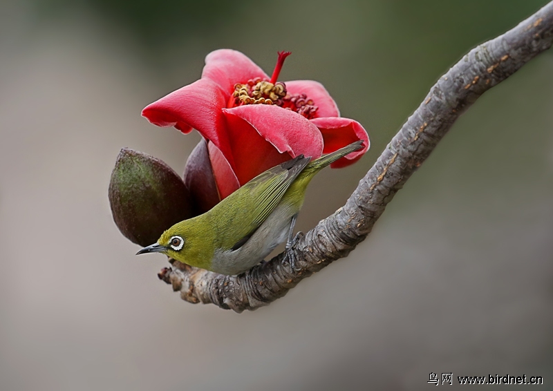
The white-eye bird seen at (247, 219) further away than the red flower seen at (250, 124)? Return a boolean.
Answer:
true
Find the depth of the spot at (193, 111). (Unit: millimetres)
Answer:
Looks like 316 millimetres.
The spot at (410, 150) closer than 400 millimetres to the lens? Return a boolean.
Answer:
true
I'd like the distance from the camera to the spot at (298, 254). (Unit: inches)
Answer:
Close to 12.9 inches.
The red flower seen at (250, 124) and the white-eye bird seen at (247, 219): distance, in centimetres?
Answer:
6.9 centimetres or so.
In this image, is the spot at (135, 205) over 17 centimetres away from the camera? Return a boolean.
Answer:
true
